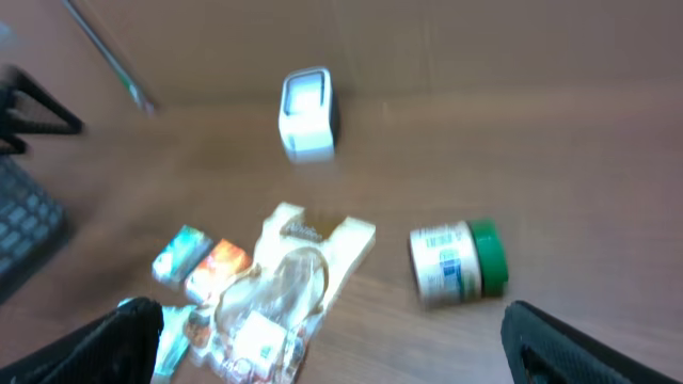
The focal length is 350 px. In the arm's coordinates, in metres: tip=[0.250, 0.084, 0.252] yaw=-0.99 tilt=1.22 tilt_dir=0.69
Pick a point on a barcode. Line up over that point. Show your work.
Barcode: pixel (440, 240)
Going straight down, the gripper lands: below the image
Error right in the image ≈ 0.044 m
Error up in the image ≈ 0.156 m
Image right, in the arm's axes = (cos(yaw), sin(yaw)) = (cos(-0.99), sin(-0.99)) = (0.549, -0.836)
Image up, in the arm's axes = (-sin(yaw), cos(yaw)) = (0.836, 0.549)
Move = error right * image right + error up * image up = 0.044 * (0.549, -0.836) + 0.156 * (0.836, 0.549) = (0.155, 0.049) m
Target = tip + move = (0.250, 0.084) + (0.155, 0.049) = (0.405, 0.133) m
Length of the move = sqrt(0.155^2 + 0.049^2) = 0.163 m
Lined up to begin with (within 0.02 m)? 0.163 >= 0.02, so no
